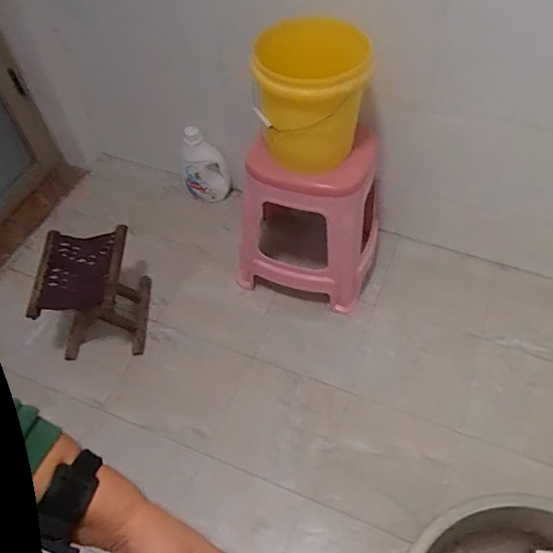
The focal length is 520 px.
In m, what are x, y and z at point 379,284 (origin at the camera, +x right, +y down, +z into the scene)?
(0.302, 0.023, 1.514)

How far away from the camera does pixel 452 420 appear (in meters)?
1.333

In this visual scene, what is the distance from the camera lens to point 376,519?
117.1cm

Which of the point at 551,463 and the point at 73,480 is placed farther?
the point at 551,463

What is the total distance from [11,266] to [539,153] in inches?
60.50

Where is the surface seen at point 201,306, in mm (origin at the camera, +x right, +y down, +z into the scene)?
(-220, 86, 1504)

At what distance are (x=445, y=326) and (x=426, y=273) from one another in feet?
0.572

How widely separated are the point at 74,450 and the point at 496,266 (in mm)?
1415

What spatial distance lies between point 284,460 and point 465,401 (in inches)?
19.88

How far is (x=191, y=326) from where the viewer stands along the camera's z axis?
4.817 feet

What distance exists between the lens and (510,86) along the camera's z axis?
1286 mm

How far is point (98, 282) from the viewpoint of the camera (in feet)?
4.029

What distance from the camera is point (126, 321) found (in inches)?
54.99

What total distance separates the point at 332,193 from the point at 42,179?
3.363 feet

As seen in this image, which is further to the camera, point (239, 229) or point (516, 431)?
point (239, 229)

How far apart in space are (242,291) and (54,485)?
1114mm

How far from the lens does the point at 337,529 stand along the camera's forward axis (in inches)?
45.66

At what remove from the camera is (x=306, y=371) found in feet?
4.548

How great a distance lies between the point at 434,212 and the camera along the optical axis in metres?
1.545

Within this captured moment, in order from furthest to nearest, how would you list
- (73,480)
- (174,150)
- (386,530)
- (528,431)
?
(174,150), (528,431), (386,530), (73,480)

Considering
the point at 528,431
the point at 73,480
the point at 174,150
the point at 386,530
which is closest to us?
the point at 73,480

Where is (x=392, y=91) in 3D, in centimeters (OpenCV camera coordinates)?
(29.6, -47.2, 131.3)
